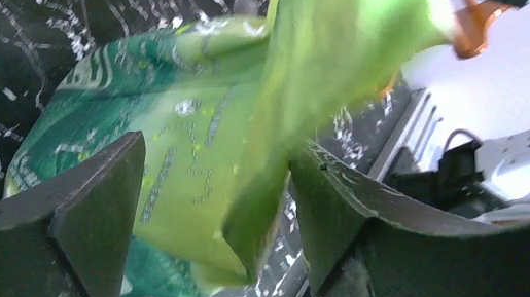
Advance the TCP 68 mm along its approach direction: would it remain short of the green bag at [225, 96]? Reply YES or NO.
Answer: NO.
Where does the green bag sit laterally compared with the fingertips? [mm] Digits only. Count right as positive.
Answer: 5
